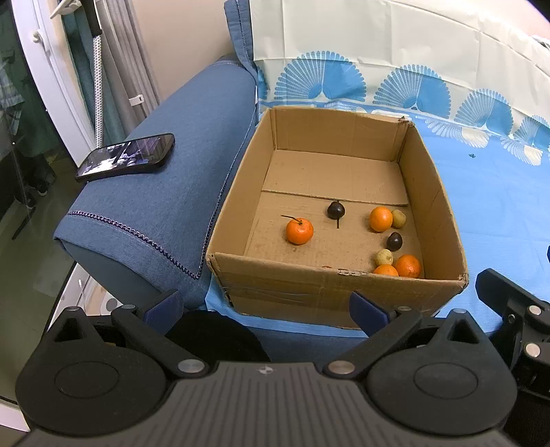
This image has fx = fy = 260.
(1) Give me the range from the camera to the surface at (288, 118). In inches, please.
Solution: 18.1 in or so.
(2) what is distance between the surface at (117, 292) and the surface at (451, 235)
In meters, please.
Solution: About 0.455 m, straight-line.
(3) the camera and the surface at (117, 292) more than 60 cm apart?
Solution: Nope.
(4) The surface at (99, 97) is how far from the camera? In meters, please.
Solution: Around 0.544 m.
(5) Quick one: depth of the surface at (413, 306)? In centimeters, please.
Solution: It's roughly 24.4 cm from the lens.
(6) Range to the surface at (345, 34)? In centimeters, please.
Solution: About 53.1 cm from the camera.
